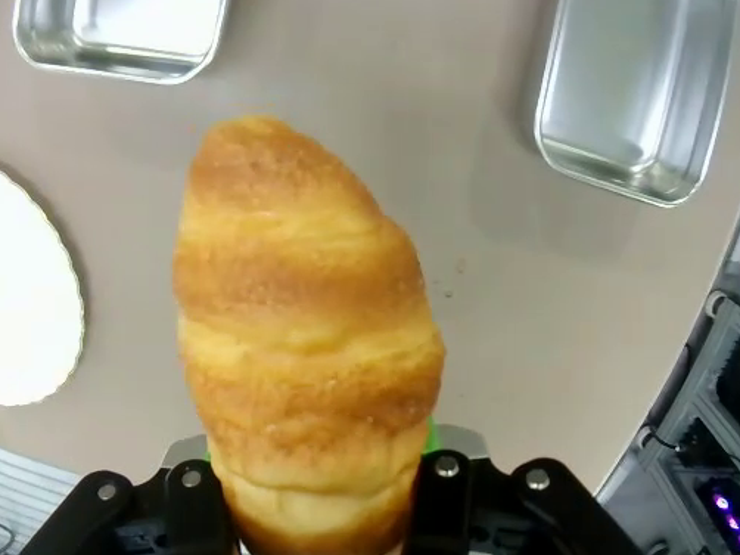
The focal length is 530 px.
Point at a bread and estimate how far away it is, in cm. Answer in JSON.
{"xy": [311, 349], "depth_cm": 9.0}
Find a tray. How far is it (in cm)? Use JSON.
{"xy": [630, 76], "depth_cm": 29.3}
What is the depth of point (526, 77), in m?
0.30
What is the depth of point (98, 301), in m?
0.38
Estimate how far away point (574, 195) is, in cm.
32.9
